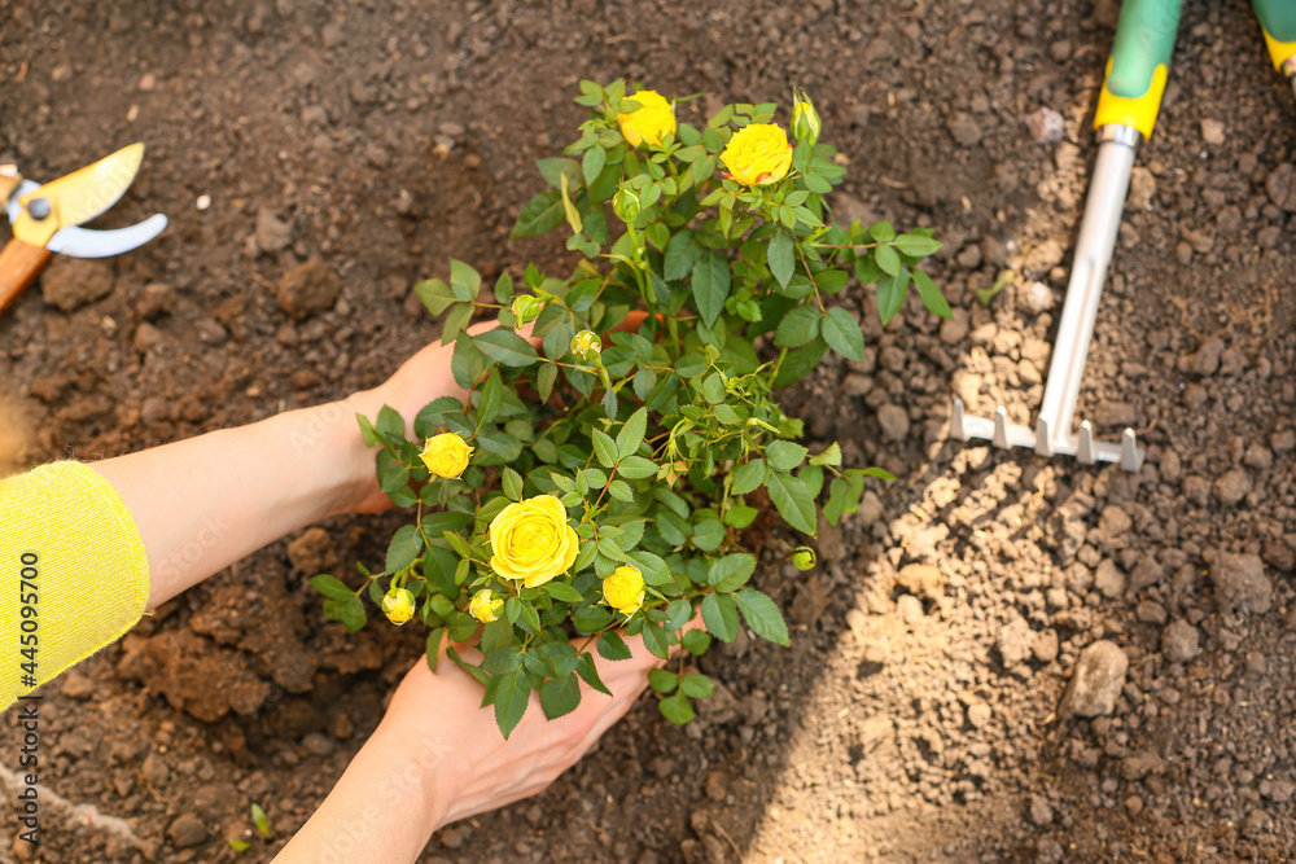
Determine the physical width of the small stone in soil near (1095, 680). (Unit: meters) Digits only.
0.025
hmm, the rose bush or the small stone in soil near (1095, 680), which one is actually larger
rose bush
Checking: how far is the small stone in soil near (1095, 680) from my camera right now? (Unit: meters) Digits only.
0.629
